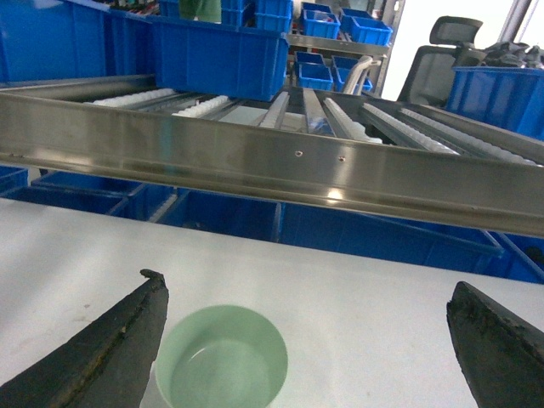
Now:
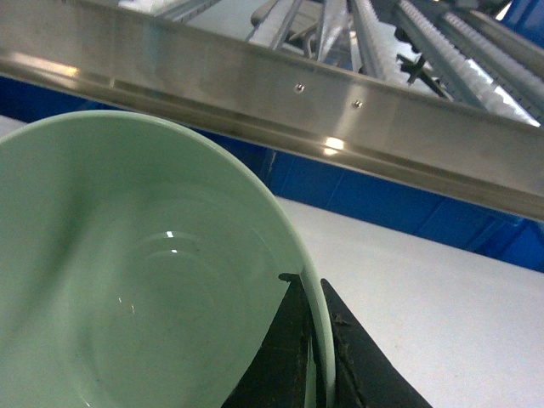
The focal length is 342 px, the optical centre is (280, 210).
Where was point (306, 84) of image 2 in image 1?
[303, 150]
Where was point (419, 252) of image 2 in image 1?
[416, 275]
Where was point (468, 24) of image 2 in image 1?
[420, 114]
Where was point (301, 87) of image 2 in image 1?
[299, 152]
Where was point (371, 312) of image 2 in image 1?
[385, 322]
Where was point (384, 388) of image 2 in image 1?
on the gripper
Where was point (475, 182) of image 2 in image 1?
[442, 206]
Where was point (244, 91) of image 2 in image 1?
[259, 160]
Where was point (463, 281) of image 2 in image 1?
hidden
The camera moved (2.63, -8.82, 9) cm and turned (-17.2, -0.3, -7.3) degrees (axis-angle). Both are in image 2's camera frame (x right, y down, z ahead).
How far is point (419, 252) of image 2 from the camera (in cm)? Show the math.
In image 1: (416, 275)
Lens distortion: small
Without the rotation = (416, 275) rotated by (17.2, 0.3, 7.3) degrees = (413, 188)
Disparity in y = 188 - 252 = -64 px
Pixels from centre = 188 - 210 = -22 px
Depth = (focal length * move down - pixels from centre * move ahead) / disparity = (342 * (-8.82) - (-22) * 9) / (-64) = (-3016.44 - (-198)) / (-64) = -2818.44 / (-64) = 44.0 cm
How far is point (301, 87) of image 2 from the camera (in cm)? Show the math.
In image 1: (299, 152)
Lens distortion: small
Without the rotation = (299, 152) rotated by (17.2, 0.3, 7.3) degrees = (318, 41)
Disparity in y = 41 - 87 = -46 px
Pixels from centre = 41 - 210 = -169 px
Depth = (focal length * move down - pixels from centre * move ahead) / disparity = (342 * (-8.82) - (-169) * 9) / (-46) = (-3016.44 - (-1521)) / (-46) = -1495.44 / (-46) = 32.5 cm
